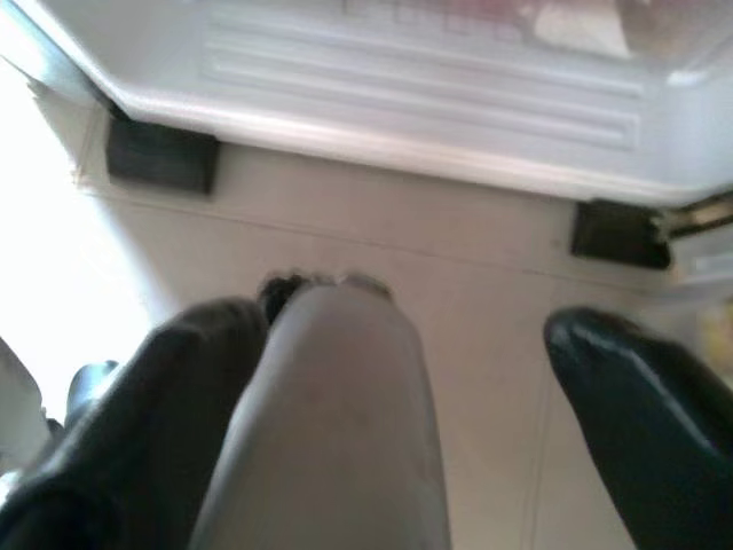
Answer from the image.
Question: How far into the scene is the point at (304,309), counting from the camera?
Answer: 13.7 cm

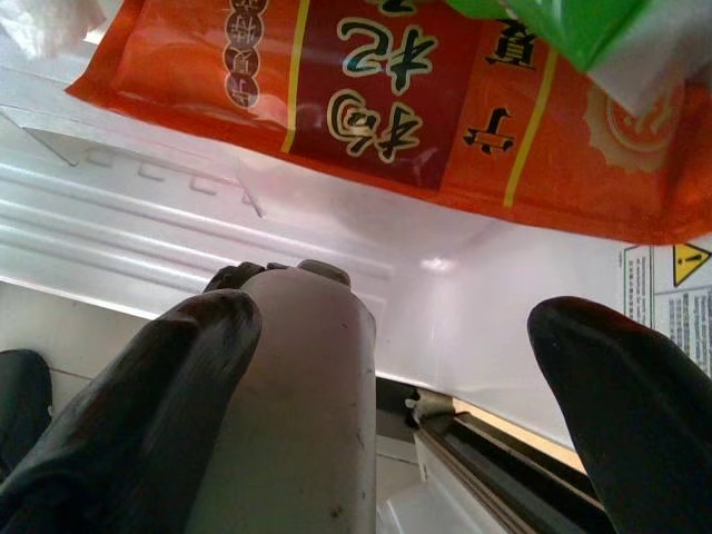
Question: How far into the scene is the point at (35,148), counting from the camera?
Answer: 40.8 cm

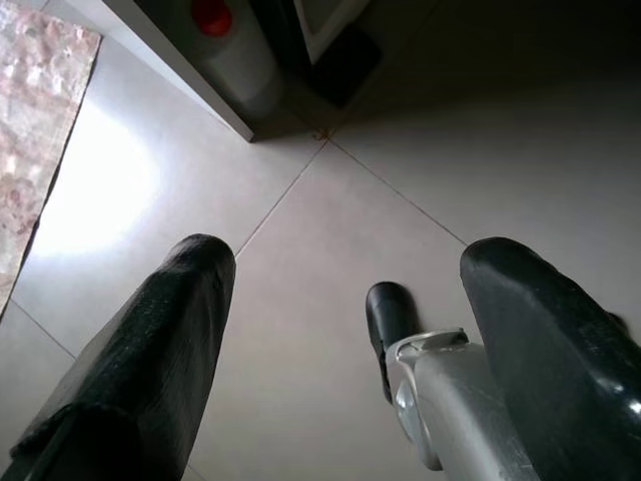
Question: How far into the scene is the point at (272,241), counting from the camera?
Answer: 69.4 cm

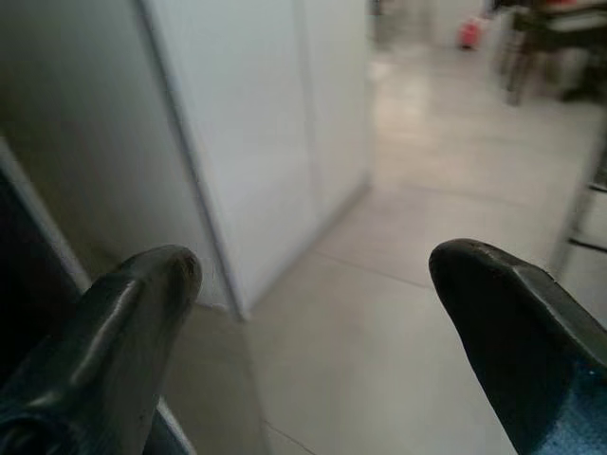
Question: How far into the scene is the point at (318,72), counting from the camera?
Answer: 97.4 cm

